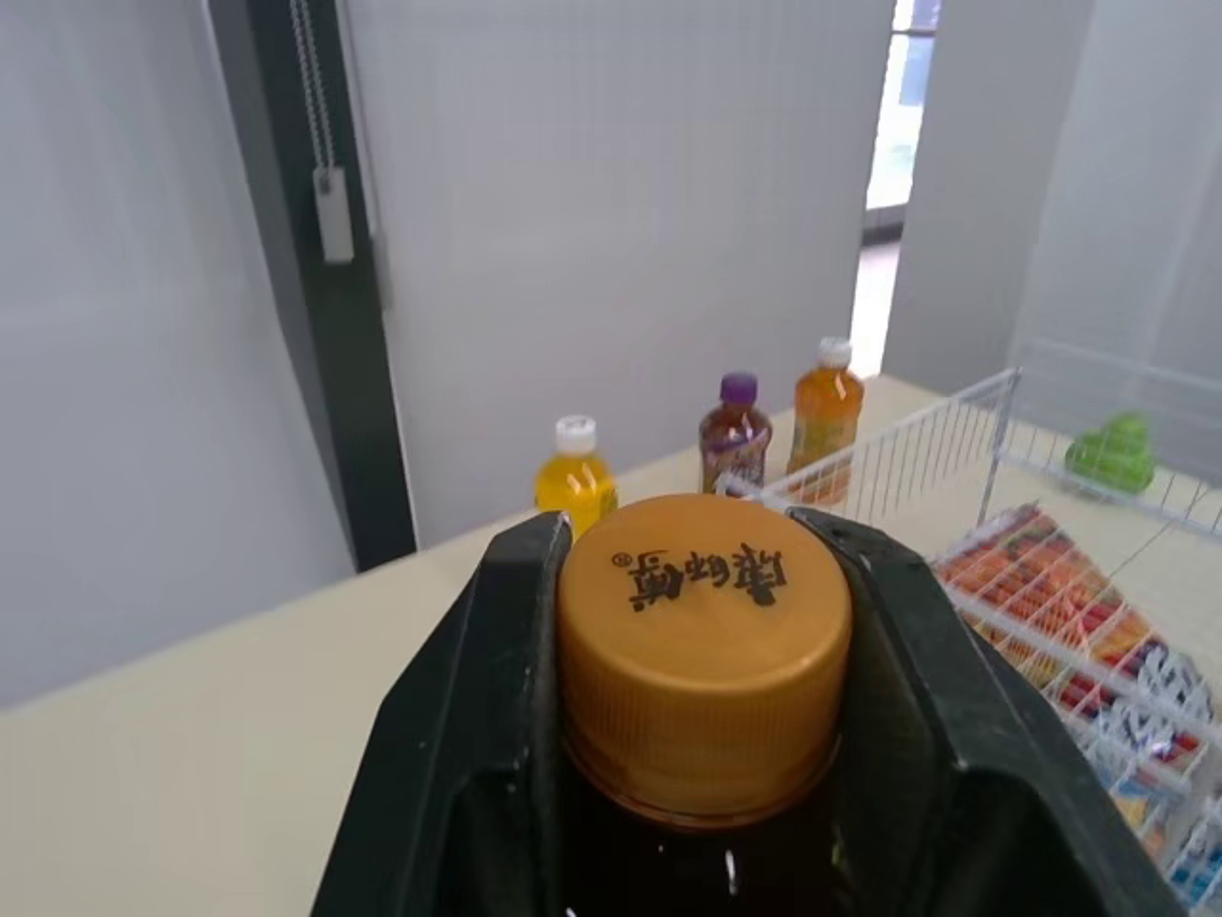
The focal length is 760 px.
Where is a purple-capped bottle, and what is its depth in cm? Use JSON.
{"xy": [736, 430], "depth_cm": 59.9}
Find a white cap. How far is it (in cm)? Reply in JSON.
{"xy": [575, 430], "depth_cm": 52.4}
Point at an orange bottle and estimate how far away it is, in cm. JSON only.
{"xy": [829, 392], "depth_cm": 66.5}
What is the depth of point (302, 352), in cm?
68.4
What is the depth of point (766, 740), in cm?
6.7
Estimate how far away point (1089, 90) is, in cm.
88.1
